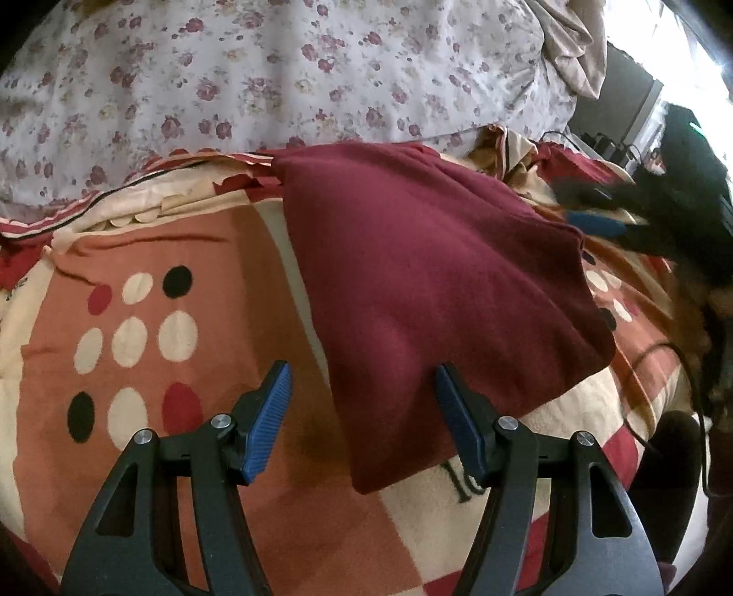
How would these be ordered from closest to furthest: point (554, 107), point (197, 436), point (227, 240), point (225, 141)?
point (197, 436) < point (227, 240) < point (225, 141) < point (554, 107)

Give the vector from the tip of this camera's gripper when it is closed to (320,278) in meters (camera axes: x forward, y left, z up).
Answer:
(0.008, 0.021, 0.045)

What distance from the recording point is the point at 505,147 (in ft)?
1.257

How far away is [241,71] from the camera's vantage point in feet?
0.749

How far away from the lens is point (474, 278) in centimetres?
13.8

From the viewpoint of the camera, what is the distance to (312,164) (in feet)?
0.623

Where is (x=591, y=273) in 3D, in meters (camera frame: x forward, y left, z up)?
(0.285, -0.306, 0.036)

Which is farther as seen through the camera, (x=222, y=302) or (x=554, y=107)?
(x=554, y=107)

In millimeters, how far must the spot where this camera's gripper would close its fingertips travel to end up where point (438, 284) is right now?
56

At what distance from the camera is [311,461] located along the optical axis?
119 mm

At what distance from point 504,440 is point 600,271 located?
0.380 m

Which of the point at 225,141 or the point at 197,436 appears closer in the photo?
the point at 197,436

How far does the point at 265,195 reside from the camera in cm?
27.2

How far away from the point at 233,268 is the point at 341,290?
0.110m

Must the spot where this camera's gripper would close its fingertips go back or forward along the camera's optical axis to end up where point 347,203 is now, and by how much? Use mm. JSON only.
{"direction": "forward", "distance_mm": 28}

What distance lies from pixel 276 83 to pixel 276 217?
18.6cm

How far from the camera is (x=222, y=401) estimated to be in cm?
12.8

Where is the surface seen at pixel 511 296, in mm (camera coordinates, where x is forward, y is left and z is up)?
(135, -78, 2)

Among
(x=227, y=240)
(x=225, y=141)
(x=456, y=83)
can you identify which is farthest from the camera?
(x=456, y=83)

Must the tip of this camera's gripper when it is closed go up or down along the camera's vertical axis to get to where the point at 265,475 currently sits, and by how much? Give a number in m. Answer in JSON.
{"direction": "down", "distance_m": 0.048}

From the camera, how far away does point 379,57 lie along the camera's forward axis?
0.295m

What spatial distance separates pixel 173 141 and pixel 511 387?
38.1 centimetres

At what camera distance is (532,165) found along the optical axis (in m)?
0.394

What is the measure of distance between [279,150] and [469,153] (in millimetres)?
314

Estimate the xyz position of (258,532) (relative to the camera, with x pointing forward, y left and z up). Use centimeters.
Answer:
(9.0, 4.8, -10.6)

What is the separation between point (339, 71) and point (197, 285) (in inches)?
12.56

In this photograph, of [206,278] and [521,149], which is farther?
[521,149]
